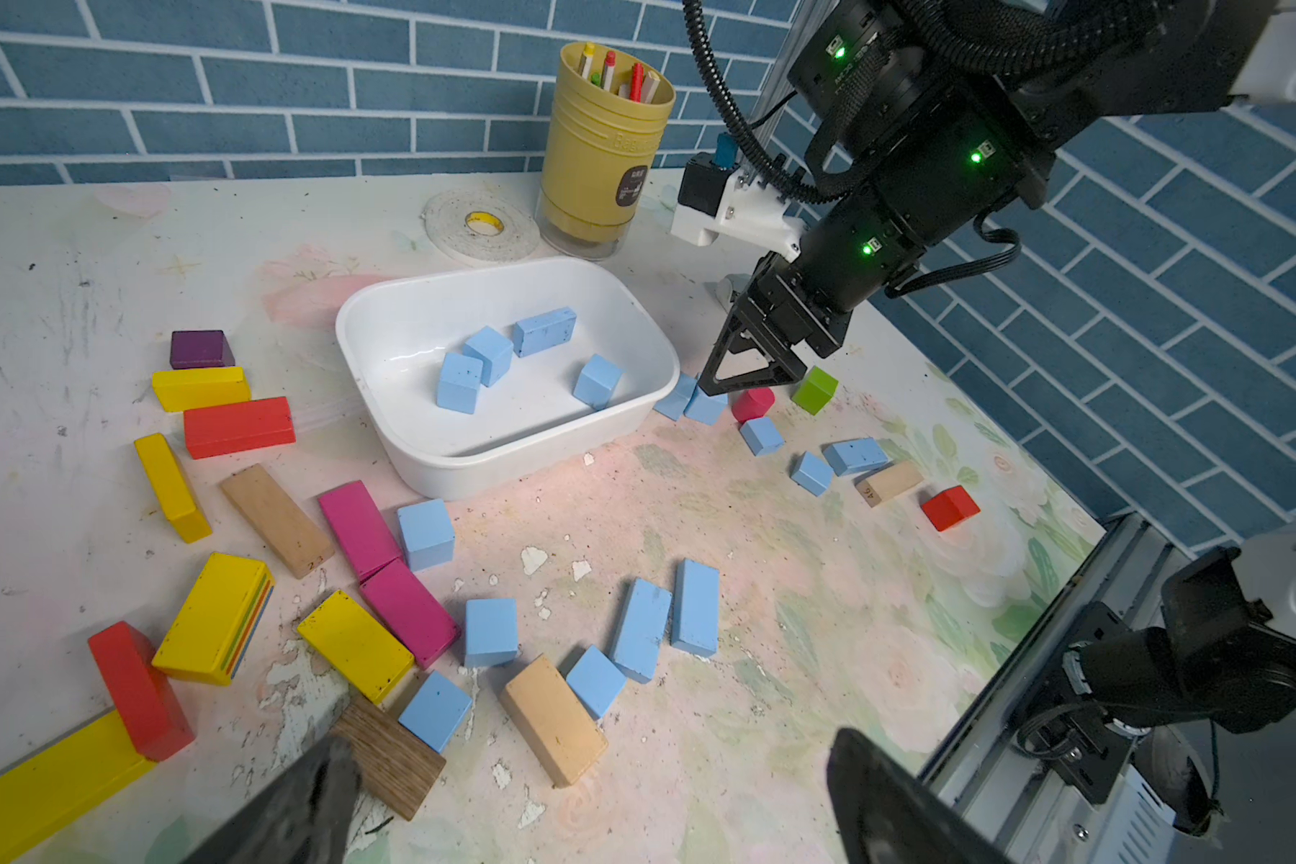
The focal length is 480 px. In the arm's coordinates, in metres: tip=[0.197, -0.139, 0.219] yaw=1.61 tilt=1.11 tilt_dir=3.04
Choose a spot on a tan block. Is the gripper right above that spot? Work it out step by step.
Tan block: at (549, 715)
Going straight down, the gripper lands at: (479, 800)
Error right in the image: about 0.030 m
Error up in the image: about 0.036 m
Image right, in the arm's axes = (cos(yaw), sin(yaw)) = (cos(1.61), sin(1.61)) = (-0.039, 0.999)
Image up, in the arm's axes = (-sin(yaw), cos(yaw)) = (-0.999, -0.039)
Move = error right * image right + error up * image up = 0.030 * (-0.039, 0.999) + 0.036 * (-0.999, -0.039) = (-0.037, 0.029) m
Goal = tip + move = (0.197, -0.139) + (-0.037, 0.029) = (0.160, -0.110) m
Length of the move = sqrt((-0.037)^2 + 0.029^2) = 0.047 m
Lined up (within 0.02 m)? 0.047 >= 0.02, so no
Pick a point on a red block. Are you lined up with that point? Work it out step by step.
Red block: at (141, 691)
Going straight down, the gripper lands at: (479, 800)
Error right in the image: about -0.164 m
Error up in the image: about 0.037 m
Image right, in the arm's axes = (cos(yaw), sin(yaw)) = (cos(1.61), sin(1.61)) = (-0.039, 0.999)
Image up, in the arm's axes = (-sin(yaw), cos(yaw)) = (-0.999, -0.039)
Move = error right * image right + error up * image up = -0.164 * (-0.039, 0.999) + 0.037 * (-0.999, -0.039) = (-0.031, -0.165) m
Goal = tip + move = (0.197, -0.139) + (-0.031, -0.165) = (0.166, -0.304) m
Length of the move = sqrt((-0.031)^2 + (-0.165)^2) = 0.168 m
Lined up (within 0.02 m)? 0.168 >= 0.02, so no
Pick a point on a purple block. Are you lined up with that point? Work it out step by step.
Purple block: at (199, 346)
Going straight down, the gripper lands at: (479, 800)
Error right in the image: about -0.222 m
Error up in the image: about 0.239 m
Image right, in the arm's axes = (cos(yaw), sin(yaw)) = (cos(1.61), sin(1.61)) = (-0.039, 0.999)
Image up, in the arm's axes = (-sin(yaw), cos(yaw)) = (-0.999, -0.039)
Move = error right * image right + error up * image up = -0.222 * (-0.039, 0.999) + 0.239 * (-0.999, -0.039) = (-0.230, -0.231) m
Goal = tip + move = (0.197, -0.139) + (-0.230, -0.231) = (-0.033, -0.370) m
Length of the move = sqrt((-0.230)^2 + (-0.231)^2) = 0.326 m
Lined up (within 0.02 m)? 0.326 >= 0.02, so no
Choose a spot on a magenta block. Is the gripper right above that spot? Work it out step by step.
Magenta block: at (348, 505)
Going straight down, the gripper lands at: (479, 800)
Error right in the image: about -0.104 m
Error up in the image: about 0.148 m
Image right, in the arm's axes = (cos(yaw), sin(yaw)) = (cos(1.61), sin(1.61)) = (-0.039, 0.999)
Image up, in the arm's axes = (-sin(yaw), cos(yaw)) = (-0.999, -0.039)
Move = error right * image right + error up * image up = -0.104 * (-0.039, 0.999) + 0.148 * (-0.999, -0.039) = (-0.144, -0.110) m
Goal = tip + move = (0.197, -0.139) + (-0.144, -0.110) = (0.053, -0.249) m
Length of the move = sqrt((-0.144)^2 + (-0.110)^2) = 0.181 m
Lined up (within 0.02 m)? 0.181 >= 0.02, so no
